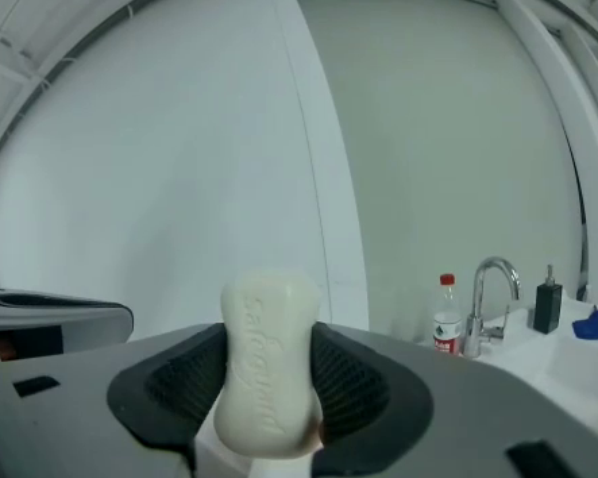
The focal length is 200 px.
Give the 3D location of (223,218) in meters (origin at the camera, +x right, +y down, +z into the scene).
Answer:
(-0.225, -0.061, 0.579)

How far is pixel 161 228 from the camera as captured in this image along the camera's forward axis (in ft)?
1.972

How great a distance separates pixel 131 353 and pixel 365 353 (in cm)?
8.8

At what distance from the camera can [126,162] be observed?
24.70 inches

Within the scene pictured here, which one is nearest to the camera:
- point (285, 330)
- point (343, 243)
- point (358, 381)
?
point (358, 381)

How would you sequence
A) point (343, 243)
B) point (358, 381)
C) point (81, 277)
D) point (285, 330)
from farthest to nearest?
point (81, 277)
point (343, 243)
point (285, 330)
point (358, 381)

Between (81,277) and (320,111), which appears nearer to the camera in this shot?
(320,111)

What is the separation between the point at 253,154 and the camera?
1.883 ft

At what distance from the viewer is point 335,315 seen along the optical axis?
0.545 meters

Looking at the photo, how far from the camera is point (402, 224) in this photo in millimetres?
725

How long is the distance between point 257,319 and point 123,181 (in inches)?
35.72

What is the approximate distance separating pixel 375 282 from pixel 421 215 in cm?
30.1

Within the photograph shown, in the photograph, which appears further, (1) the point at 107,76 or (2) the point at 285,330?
(1) the point at 107,76

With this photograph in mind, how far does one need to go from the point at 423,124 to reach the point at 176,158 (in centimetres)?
97.4

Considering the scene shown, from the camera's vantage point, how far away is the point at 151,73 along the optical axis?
63.2 centimetres

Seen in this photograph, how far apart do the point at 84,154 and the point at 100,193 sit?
345 millimetres

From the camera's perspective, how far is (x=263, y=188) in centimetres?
57.0

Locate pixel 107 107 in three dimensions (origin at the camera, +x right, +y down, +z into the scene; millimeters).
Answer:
(-990, -692, 658)

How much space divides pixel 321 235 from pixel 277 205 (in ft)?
0.485

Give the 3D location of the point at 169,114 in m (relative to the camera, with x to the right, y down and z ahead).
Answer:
(-0.496, -0.491, 0.612)

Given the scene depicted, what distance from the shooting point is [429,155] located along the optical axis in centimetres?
72.1

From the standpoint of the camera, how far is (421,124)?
72.2 centimetres

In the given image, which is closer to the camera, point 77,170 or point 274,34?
point 274,34
